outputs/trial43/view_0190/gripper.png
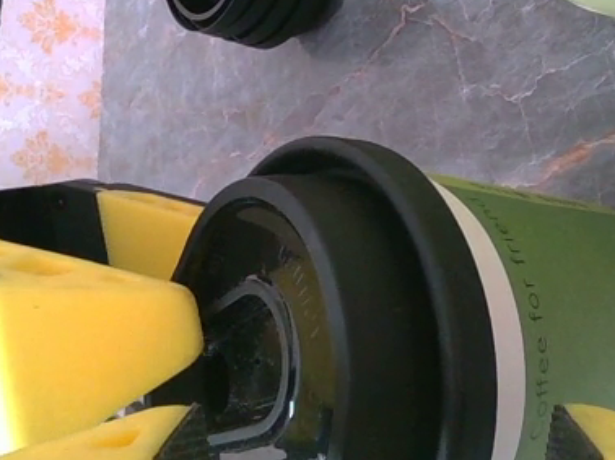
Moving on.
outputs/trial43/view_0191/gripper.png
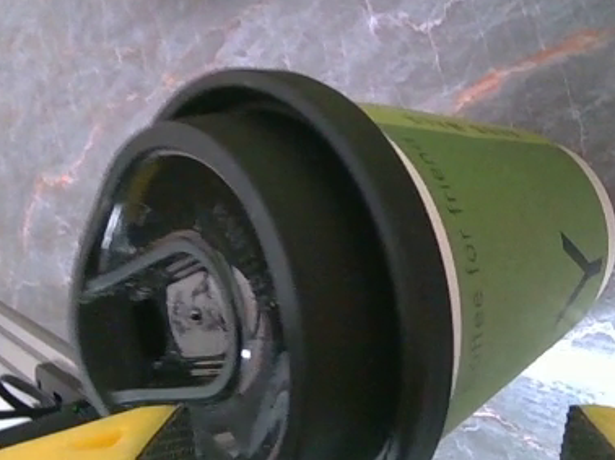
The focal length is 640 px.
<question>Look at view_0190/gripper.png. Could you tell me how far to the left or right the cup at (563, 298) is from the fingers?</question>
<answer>The TCP must translate sideways to align with the cup at (563, 298), by 1.5 inches to the right.</answer>
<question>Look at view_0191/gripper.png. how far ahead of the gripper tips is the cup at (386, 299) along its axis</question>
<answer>The remaining forward travel before the fingers are even with the cup at (386, 299) is 0.4 inches.</answer>
